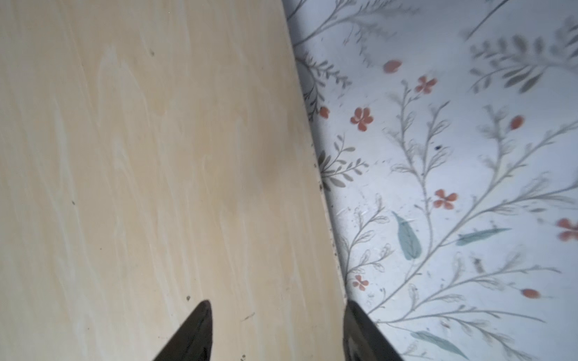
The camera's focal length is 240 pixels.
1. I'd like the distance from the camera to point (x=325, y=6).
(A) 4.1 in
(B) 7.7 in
(B) 7.7 in
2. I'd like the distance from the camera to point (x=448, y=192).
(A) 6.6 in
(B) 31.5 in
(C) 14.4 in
(A) 6.6 in
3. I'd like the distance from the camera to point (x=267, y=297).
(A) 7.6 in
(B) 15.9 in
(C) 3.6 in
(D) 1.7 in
(A) 7.6 in
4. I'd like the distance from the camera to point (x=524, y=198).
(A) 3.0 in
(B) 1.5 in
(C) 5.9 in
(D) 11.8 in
(C) 5.9 in
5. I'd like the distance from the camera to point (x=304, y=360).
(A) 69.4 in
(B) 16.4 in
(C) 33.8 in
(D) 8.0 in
(D) 8.0 in
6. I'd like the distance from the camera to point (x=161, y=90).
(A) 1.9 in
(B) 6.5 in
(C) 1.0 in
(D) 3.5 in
(B) 6.5 in
